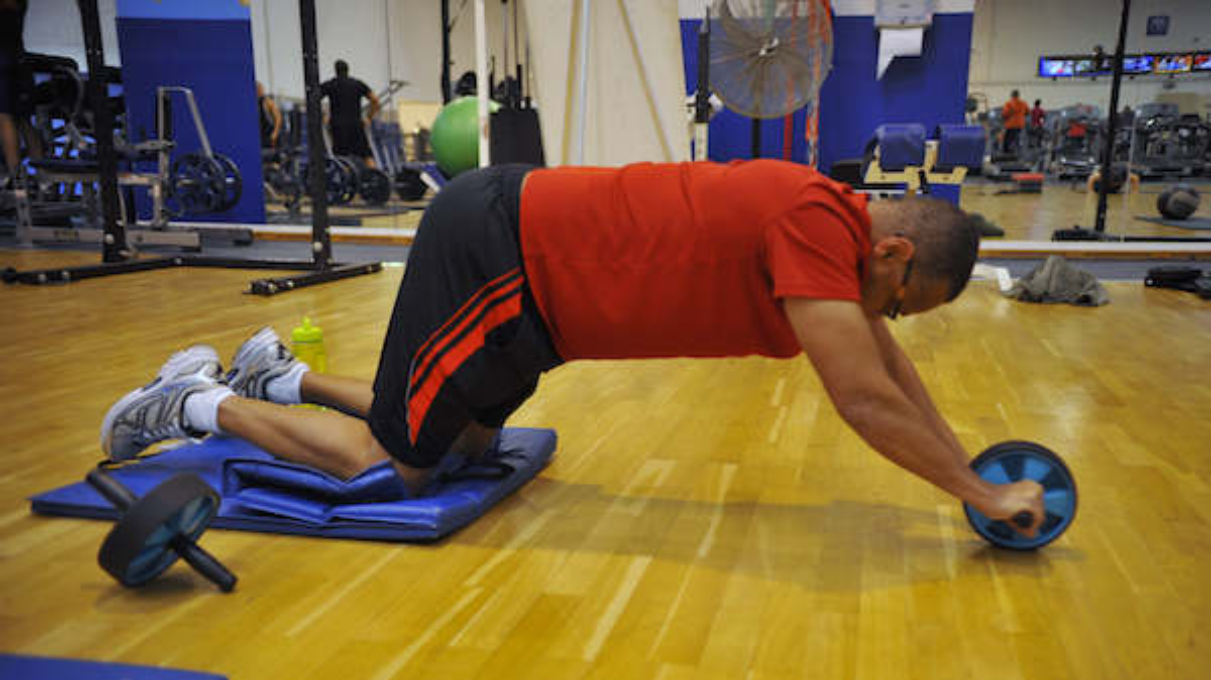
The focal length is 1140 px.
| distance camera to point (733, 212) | 1.91 m |
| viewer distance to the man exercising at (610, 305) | 2.00 m |
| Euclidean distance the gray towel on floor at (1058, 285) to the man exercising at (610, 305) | 3.51 m |
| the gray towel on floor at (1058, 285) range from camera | 4.92 m |
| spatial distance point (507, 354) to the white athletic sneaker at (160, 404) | 0.74 m |
